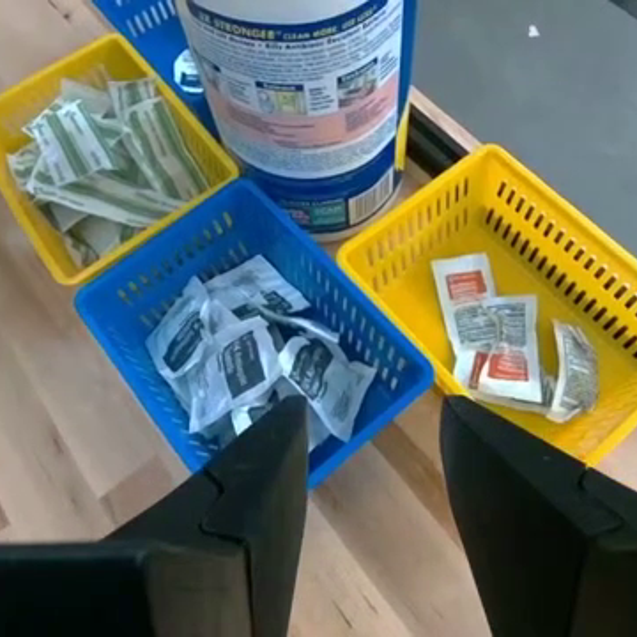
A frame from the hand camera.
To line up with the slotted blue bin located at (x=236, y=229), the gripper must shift left.
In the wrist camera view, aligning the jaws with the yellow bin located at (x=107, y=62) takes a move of 15.6 centimetres to the left and 8.2 centimetres up.
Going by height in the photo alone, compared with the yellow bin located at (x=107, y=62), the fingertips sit lower.
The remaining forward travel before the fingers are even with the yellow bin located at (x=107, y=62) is 31.1 centimetres.
